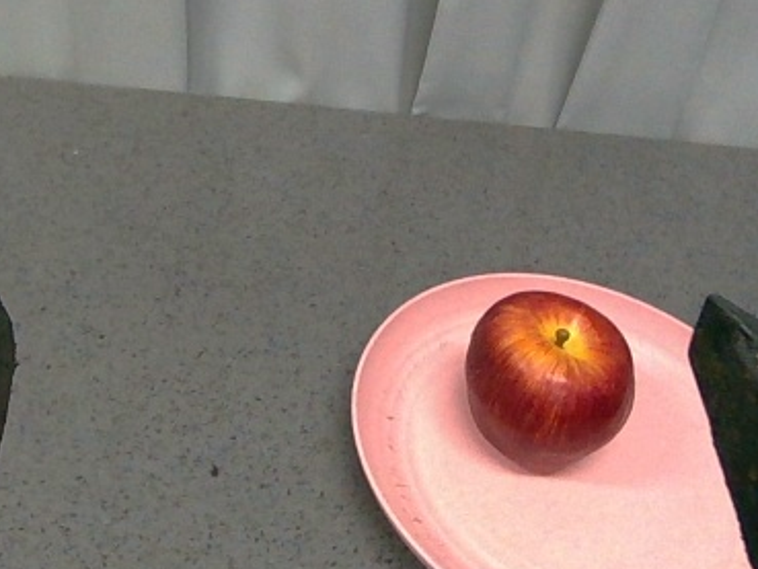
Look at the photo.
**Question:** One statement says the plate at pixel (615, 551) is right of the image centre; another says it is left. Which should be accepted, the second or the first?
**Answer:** The first

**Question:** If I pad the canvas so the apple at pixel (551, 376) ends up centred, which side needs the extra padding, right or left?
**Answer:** Right

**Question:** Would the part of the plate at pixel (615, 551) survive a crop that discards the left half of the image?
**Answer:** Yes

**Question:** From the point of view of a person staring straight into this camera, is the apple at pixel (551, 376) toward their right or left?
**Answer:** Left

